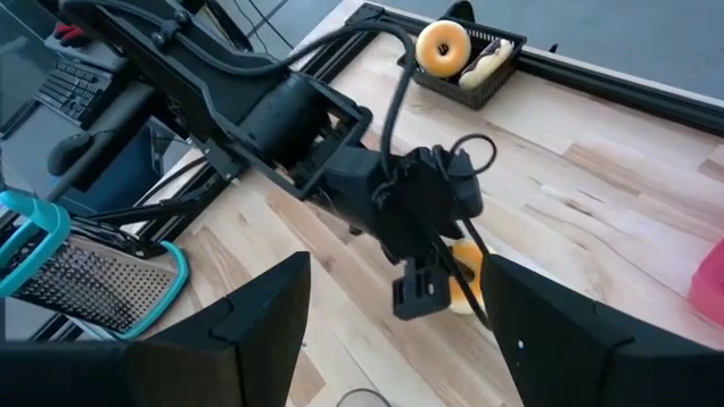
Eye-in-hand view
Measured in 3D, the distance from the spot at (545, 132) to the spot at (474, 131) is 93 mm.
Measured in 3D, the distance from the spot at (499, 297) to the spot at (384, 50) is 676 mm.
Measured in 3D, the distance from the spot at (141, 104) to the spot at (287, 380) is 993 mm.
